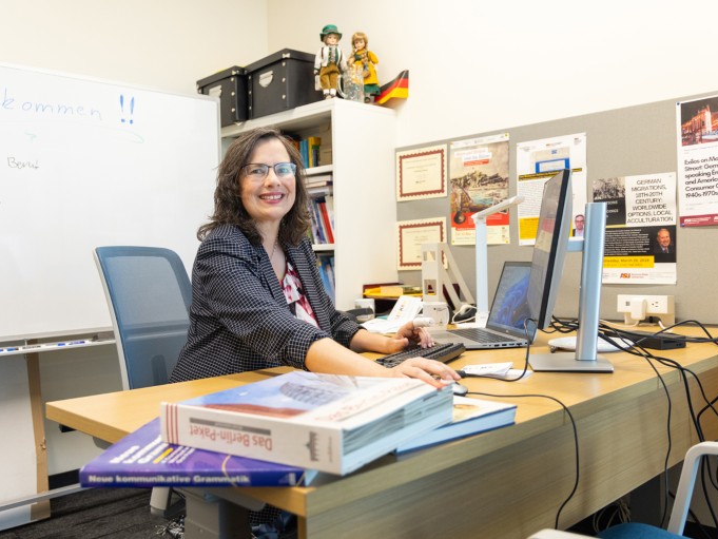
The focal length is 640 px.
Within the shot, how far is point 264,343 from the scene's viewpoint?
124 centimetres

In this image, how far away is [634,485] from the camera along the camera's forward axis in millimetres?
1373

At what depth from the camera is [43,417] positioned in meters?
2.63

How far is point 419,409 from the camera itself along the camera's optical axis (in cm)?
71

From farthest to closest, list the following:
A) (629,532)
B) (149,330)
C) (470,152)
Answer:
(470,152)
(149,330)
(629,532)

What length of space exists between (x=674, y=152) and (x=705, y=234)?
0.89 ft

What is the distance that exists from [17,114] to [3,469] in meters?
1.33

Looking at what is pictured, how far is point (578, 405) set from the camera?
964 mm

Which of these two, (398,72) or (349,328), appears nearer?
(349,328)

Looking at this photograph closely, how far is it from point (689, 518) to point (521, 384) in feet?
4.45

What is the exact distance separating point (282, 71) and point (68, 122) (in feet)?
3.14

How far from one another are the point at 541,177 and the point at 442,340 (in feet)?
2.98

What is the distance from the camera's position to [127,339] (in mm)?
1605

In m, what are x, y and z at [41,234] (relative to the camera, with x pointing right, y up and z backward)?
(-1.16, 0.13, -2.32)

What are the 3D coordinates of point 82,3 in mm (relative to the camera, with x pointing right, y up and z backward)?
(-1249, 1201, -2882)

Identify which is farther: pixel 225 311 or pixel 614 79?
pixel 614 79

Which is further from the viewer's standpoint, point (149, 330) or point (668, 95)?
point (668, 95)

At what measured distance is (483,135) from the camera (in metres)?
2.48

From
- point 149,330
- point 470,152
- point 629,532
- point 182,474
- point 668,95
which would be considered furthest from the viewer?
point 470,152

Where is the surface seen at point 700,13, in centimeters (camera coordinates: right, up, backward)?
(107, 80, -201)

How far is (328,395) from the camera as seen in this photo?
0.73 metres

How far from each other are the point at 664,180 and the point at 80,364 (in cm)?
240

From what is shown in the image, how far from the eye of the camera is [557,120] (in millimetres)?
2255
